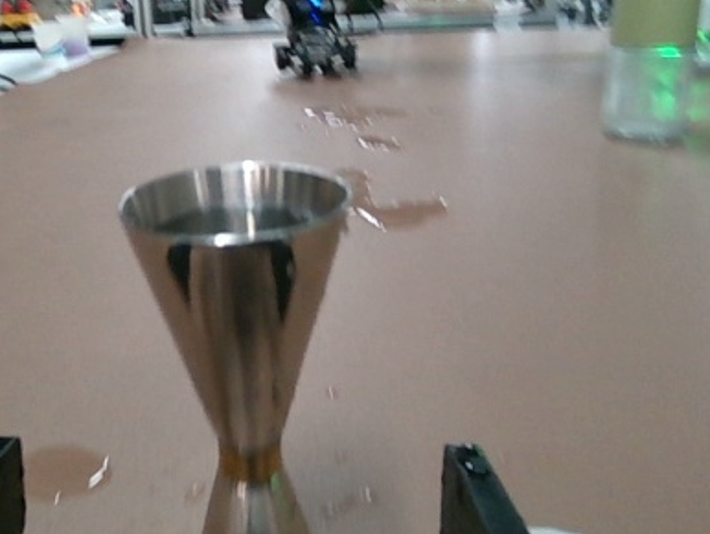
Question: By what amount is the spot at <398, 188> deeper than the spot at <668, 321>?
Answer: The depth of the spot at <398, 188> exceeds that of the spot at <668, 321> by 199 mm.

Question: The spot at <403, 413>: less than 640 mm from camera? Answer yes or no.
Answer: yes

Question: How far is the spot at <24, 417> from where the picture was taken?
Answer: The camera's distance to the spot at <24, 417> comes out to 271 mm.

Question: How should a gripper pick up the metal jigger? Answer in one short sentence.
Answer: Grip it gently around its narrow waist and keep it level, in case there is liquid inside.

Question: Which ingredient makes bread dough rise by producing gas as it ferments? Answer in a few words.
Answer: Yeast

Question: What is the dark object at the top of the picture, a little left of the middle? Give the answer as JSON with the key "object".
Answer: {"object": "small dark wheeled device with a blue light"}

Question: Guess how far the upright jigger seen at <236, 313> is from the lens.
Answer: The z-distance from the camera to the upright jigger seen at <236, 313> is 137 mm.

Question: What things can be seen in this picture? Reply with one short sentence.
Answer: There is a metal jigger, some puddles of liquid on a brown surface, a clear container with a tan upper part, a dark wheeled device and the tips of a black gripper.

